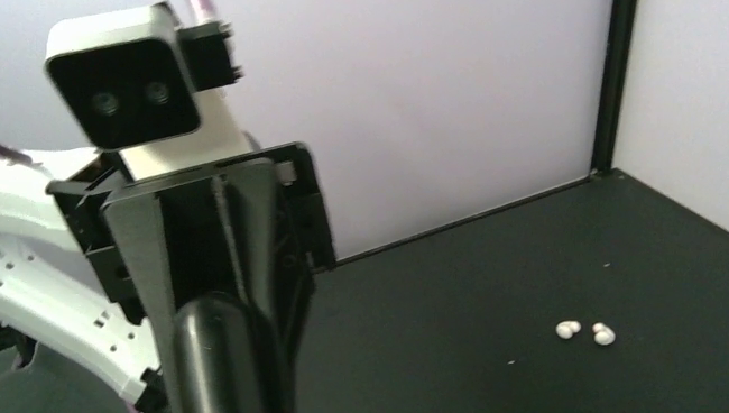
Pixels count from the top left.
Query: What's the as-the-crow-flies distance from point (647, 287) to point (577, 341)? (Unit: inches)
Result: Approximately 5.6 inches.
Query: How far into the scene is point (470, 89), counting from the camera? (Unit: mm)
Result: Approximately 761 millimetres.
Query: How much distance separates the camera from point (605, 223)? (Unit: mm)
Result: Approximately 756 millimetres.
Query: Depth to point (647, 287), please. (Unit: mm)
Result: Approximately 631 millimetres.
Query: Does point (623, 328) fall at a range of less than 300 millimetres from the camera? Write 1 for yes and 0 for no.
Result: 0
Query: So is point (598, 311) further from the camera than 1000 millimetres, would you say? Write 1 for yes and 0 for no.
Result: 0
